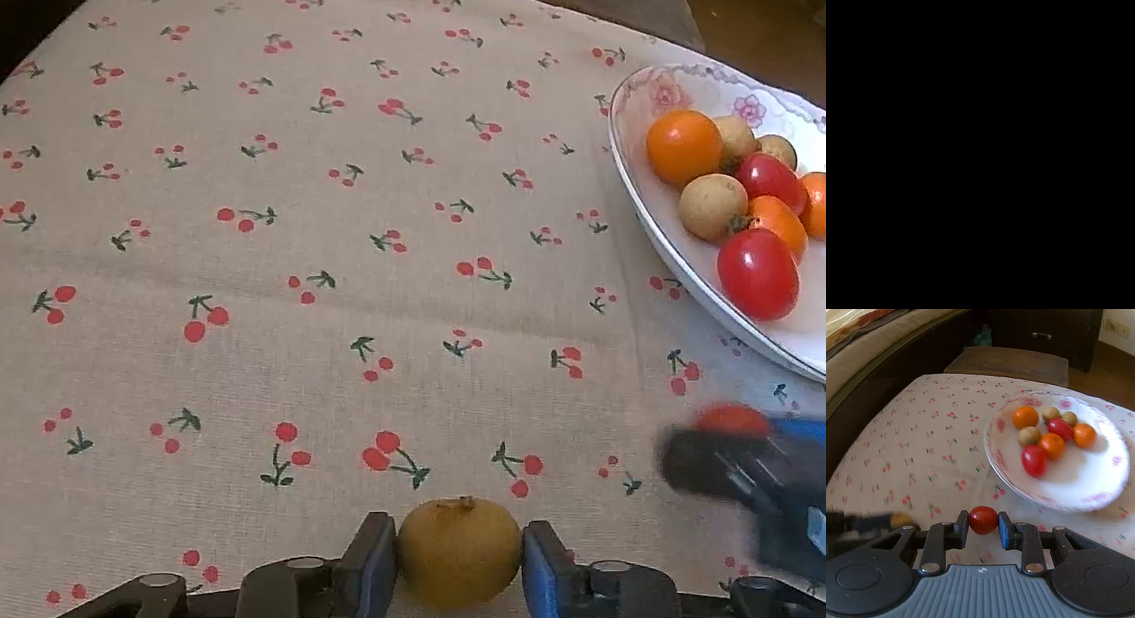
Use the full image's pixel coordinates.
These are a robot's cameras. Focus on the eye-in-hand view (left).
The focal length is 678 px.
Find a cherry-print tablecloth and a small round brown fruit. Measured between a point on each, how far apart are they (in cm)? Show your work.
Cherry-print tablecloth: at (250, 278), depth ≈ 19.7 cm
Small round brown fruit: at (458, 564), depth ≈ 14.4 cm
Gap in the image plane ≈ 9.6 cm
Depth gap = 19.7 - 14.4 = 5.3 cm
Total distance = √(gap in the image plane² + depth gap²) = √(9.6² + 5.3²) = 11.0 cm
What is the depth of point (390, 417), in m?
0.190
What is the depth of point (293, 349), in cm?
19.0
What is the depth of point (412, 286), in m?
0.214
